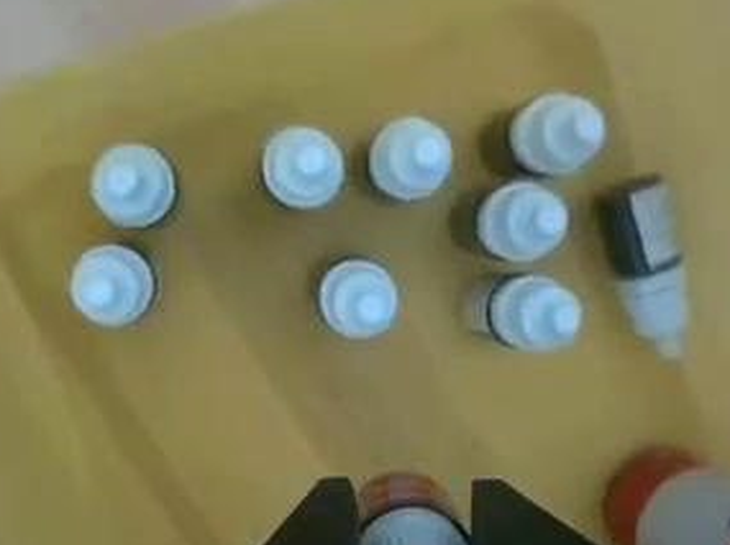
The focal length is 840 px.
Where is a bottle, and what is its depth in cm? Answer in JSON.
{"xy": [639, 226], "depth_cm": 21.2}
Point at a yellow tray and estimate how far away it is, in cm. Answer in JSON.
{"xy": [131, 443], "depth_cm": 22.5}
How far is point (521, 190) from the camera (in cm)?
19.6
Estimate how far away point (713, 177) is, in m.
0.230
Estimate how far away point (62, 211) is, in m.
0.212
